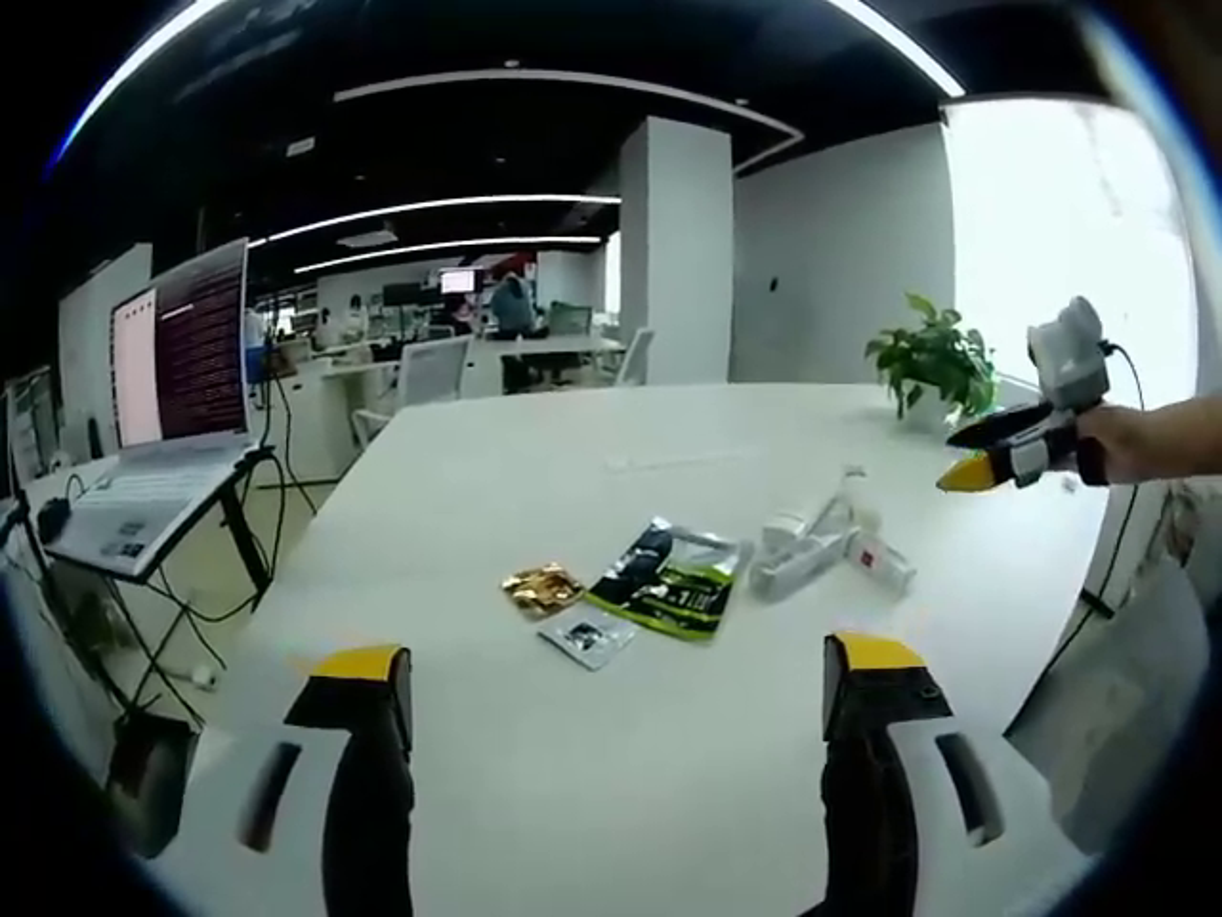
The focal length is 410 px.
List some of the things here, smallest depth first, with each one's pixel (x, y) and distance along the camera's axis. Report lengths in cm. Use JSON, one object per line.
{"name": "white bottle", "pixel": [776, 575], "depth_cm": 33.4}
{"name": "gold foil packet", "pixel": [547, 591], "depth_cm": 34.8}
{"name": "white bottle", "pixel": [869, 553], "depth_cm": 35.5}
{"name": "black green snack bag", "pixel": [676, 581], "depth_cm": 36.1}
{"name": "white bottle", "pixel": [789, 526], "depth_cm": 39.1}
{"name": "white bottle", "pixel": [863, 514], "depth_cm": 40.2}
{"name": "green potted plant", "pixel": [932, 369], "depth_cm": 76.1}
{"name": "office chair", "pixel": [430, 371], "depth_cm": 162.8}
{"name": "office chair", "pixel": [632, 371], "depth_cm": 212.4}
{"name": "office chair", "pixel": [392, 350], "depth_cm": 225.0}
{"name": "office chair", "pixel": [564, 318], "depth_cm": 354.7}
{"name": "computer monitor", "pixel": [455, 281], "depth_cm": 444.1}
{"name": "computer monitor", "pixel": [394, 293], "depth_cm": 455.1}

